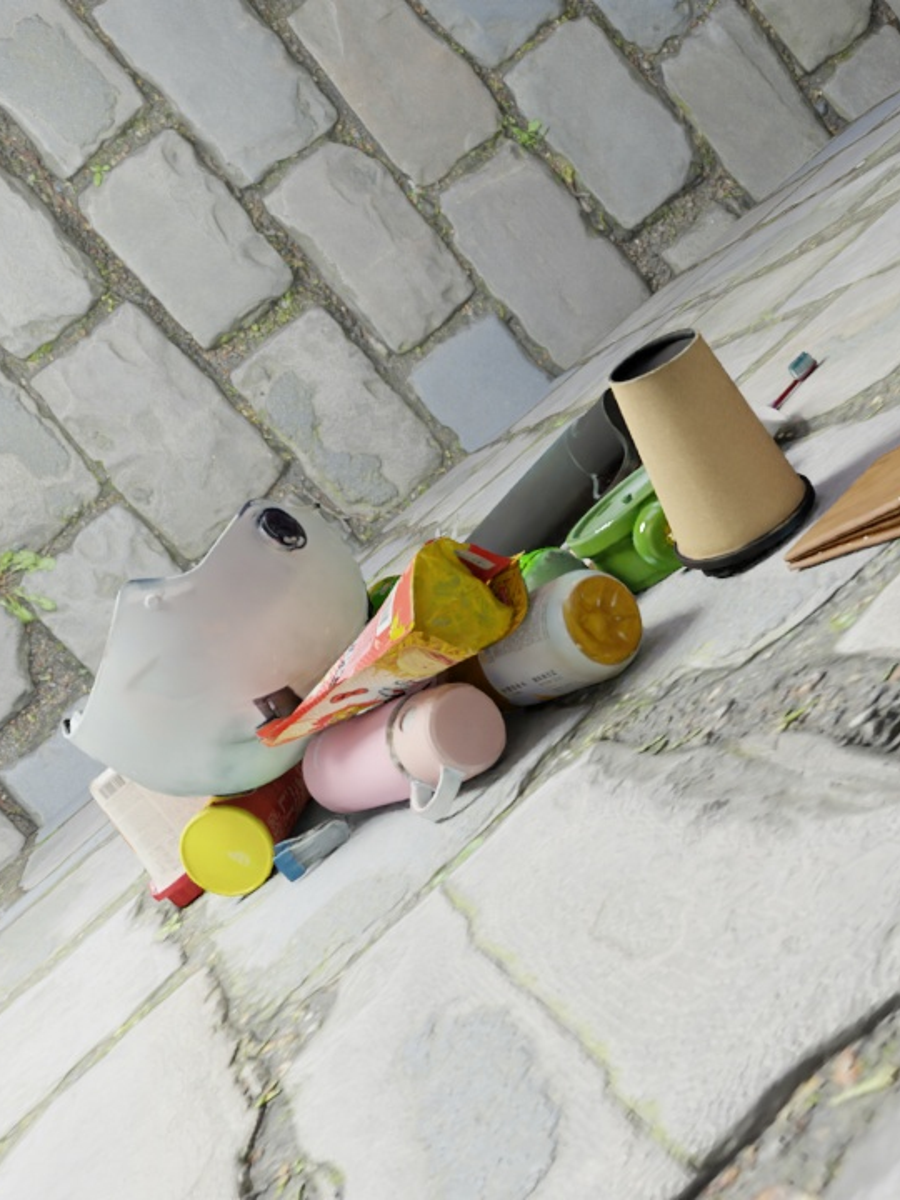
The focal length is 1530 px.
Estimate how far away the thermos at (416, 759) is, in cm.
100.0
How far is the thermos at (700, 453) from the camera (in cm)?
92.1
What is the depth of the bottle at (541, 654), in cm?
97.5
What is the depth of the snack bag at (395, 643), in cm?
97.1
